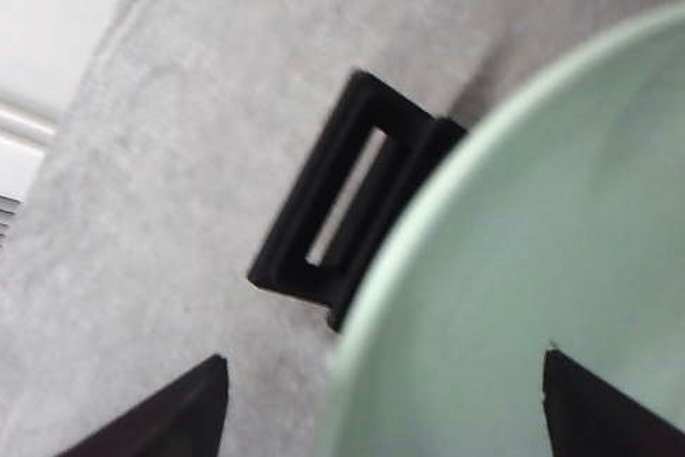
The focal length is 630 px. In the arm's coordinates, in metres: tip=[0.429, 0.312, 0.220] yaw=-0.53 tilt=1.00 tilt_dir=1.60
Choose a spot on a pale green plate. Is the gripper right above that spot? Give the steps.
Pale green plate: pixel (625, 216)
Spot straight below the gripper: (387, 374)
Gap right in the picture ≈ 0.035 m
Gap up in the picture ≈ 0.041 m
Picture right, in the arm's axes = (cos(yaw), sin(yaw)) = (cos(-0.53), sin(-0.53)) = (0.863, -0.506)
Picture up, in the arm's axes = (-sin(yaw), cos(yaw)) = (0.506, 0.863)
Move = gap right × picture right + gap up × picture up = 0.035 × (0.863, -0.506) + 0.041 × (0.506, 0.863) = (0.051, 0.018) m
Goal = tip + move = (0.429, 0.312) + (0.051, 0.018) = (0.480, 0.330) m
Length of the move = √(0.051² + 0.018²) = 0.054 m
Lined up (within 0.02 m)? 0.054 ≥ 0.02, so no
